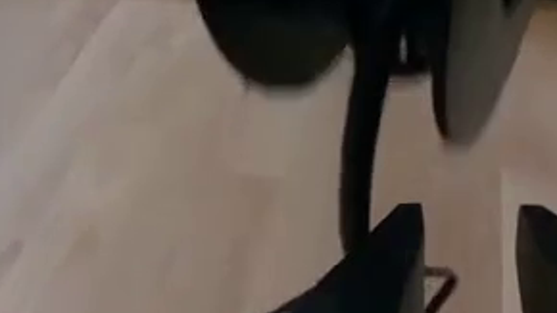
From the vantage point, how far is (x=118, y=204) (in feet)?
1.273

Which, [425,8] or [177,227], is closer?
[425,8]

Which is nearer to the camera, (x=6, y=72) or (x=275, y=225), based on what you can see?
(x=275, y=225)

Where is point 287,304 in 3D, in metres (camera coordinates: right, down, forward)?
(0.006, 0.075, 0.327)

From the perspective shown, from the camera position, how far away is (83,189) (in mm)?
400

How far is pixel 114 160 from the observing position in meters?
0.412

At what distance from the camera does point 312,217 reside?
0.359m

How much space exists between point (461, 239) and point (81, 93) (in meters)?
0.277

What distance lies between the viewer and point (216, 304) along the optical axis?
1.101 ft

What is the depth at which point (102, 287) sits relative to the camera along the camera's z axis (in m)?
0.354

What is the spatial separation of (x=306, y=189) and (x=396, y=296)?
0.302m

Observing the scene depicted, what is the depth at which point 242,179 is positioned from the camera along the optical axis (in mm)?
386

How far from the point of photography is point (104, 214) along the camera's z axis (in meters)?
0.385

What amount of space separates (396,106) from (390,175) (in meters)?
0.058

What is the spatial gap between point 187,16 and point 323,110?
0.154 meters

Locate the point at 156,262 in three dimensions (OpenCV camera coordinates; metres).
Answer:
(-0.063, 0.056, 0.358)

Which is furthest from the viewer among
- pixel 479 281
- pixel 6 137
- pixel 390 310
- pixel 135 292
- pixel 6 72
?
pixel 6 72

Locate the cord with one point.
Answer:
(363,166)
